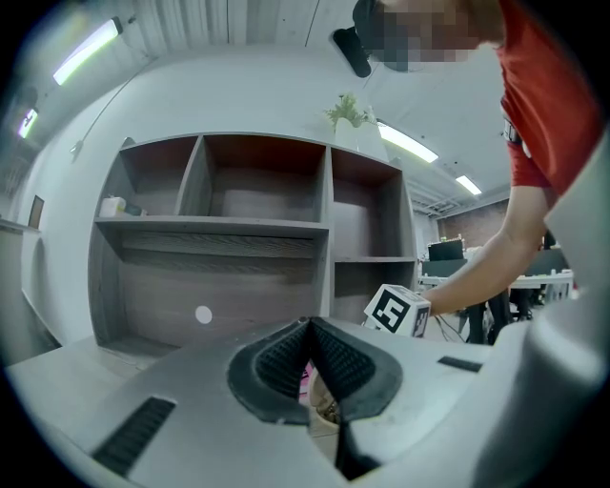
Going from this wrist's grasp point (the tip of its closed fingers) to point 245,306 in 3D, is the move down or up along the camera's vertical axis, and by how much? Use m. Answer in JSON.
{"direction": "down", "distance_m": 0.115}

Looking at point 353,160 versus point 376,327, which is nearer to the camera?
point 376,327

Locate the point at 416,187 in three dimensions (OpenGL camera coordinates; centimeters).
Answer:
(255.9, 130.6, -272.4)

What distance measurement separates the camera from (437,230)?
3695 mm

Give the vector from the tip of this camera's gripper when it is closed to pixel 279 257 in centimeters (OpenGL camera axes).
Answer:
(-7.9, 1.5, -26.9)

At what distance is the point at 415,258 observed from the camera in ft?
1.099

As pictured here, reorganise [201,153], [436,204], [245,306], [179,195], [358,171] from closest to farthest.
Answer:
[179,195] → [201,153] → [245,306] → [358,171] → [436,204]

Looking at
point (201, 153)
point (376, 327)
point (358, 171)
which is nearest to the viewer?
point (376, 327)

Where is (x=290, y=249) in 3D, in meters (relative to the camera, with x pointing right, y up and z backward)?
(-0.043, -0.015, -0.379)

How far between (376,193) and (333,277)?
1.275 ft

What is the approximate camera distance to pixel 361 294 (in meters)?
0.423

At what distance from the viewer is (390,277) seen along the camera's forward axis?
16.19 inches

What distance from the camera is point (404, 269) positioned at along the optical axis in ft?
1.188

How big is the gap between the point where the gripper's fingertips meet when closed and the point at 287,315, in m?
0.303

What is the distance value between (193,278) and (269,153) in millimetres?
393

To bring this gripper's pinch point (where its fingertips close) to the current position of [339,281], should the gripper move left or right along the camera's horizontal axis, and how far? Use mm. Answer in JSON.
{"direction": "right", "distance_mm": 91}

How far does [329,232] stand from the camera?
0.285 metres

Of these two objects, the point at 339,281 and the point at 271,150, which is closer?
the point at 271,150

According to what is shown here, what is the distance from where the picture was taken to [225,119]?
0.397m

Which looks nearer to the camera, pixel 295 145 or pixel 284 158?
pixel 295 145

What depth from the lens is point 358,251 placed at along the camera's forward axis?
0.440 meters

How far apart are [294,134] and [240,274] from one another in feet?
1.654

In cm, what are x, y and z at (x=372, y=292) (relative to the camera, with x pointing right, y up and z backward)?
(21.4, -15.8, -43.1)

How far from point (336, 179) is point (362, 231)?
0.628ft

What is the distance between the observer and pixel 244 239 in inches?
13.83

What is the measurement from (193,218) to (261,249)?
17.7 cm

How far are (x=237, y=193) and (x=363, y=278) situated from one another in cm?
46.0
